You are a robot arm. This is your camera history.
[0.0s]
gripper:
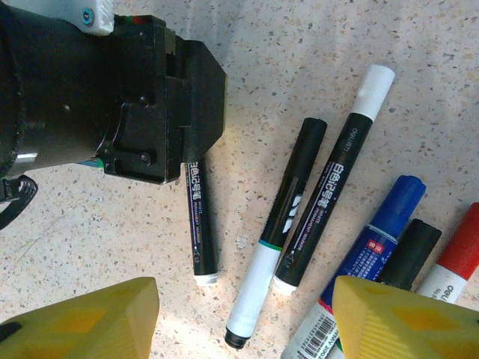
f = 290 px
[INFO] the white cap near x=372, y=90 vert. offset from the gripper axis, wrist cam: up 4.6 cm
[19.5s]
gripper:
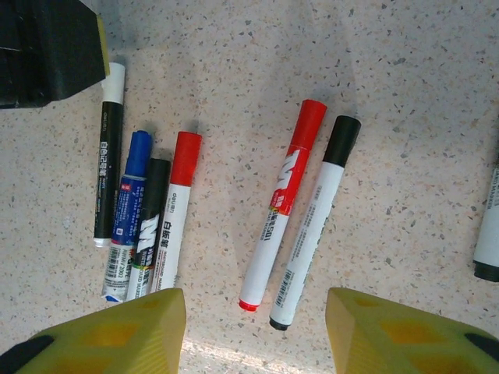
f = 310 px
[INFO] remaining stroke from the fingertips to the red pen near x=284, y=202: 10.5 cm
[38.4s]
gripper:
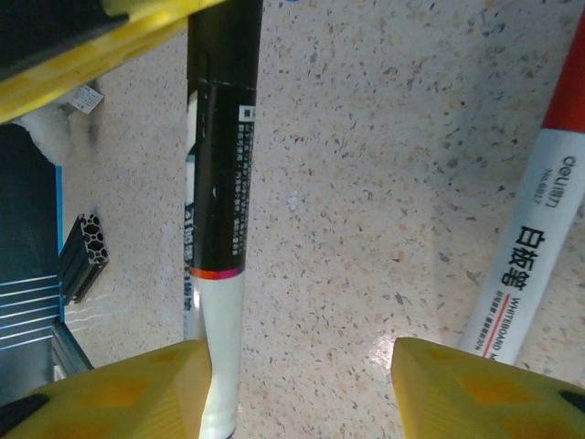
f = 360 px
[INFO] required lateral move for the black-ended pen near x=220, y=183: left
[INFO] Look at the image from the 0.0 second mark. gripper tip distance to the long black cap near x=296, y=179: 9.4 cm
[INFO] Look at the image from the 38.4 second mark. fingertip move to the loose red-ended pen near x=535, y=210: right 6.7 cm, up 3.1 cm and forward 2.4 cm
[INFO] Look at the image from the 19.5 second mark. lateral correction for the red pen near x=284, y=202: right
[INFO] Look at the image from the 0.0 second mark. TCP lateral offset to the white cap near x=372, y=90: right 7.4 cm
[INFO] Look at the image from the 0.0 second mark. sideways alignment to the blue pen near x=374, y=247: right 6.9 cm
